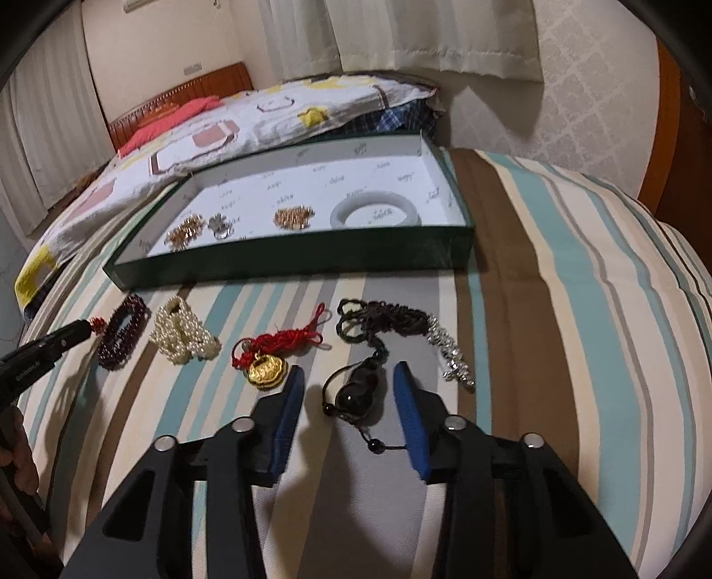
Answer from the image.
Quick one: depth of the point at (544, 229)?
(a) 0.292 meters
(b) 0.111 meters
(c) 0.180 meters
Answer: (c)
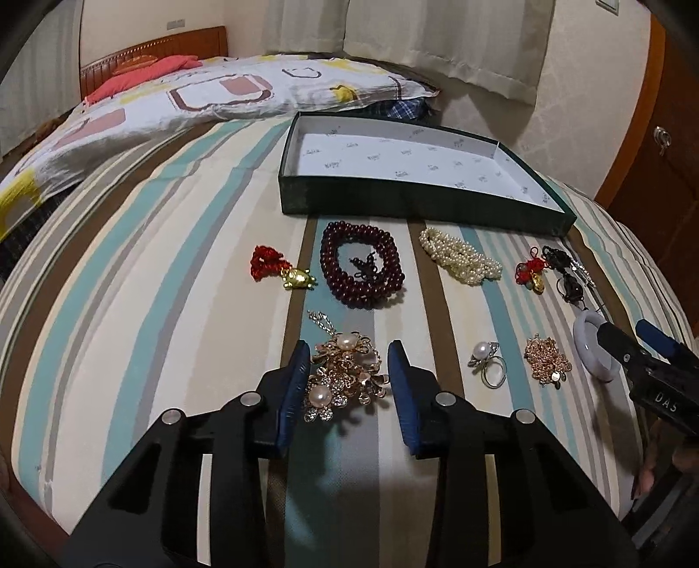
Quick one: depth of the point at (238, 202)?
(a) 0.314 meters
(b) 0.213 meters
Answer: (b)
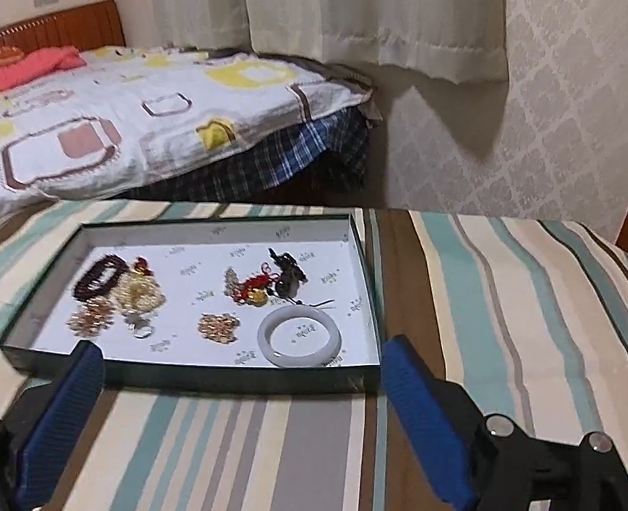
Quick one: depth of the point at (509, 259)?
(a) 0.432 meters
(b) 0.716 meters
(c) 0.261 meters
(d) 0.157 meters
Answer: (a)
